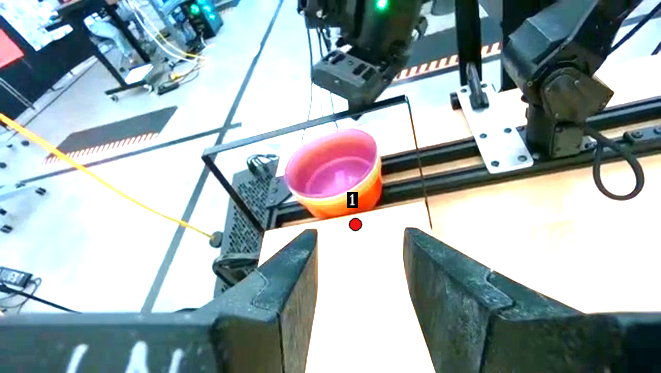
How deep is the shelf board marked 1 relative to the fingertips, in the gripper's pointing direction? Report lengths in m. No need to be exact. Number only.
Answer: 0.25
